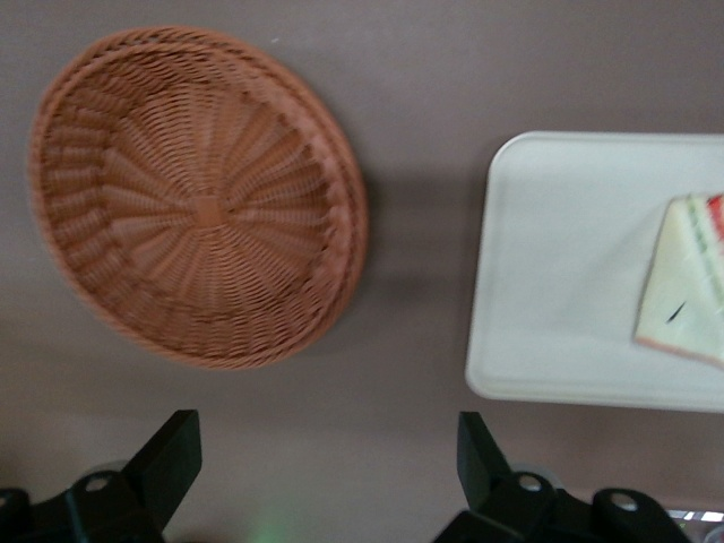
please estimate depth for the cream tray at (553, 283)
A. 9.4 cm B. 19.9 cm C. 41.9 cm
C
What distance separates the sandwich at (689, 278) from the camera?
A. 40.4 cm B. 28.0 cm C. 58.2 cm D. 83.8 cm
A
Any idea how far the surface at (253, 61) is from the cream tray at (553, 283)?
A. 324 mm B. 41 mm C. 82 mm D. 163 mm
A
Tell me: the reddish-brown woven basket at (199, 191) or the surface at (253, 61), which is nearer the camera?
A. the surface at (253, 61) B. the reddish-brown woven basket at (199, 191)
A
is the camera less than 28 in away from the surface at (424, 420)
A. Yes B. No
A
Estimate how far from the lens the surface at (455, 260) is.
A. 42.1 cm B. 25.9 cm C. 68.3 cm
A
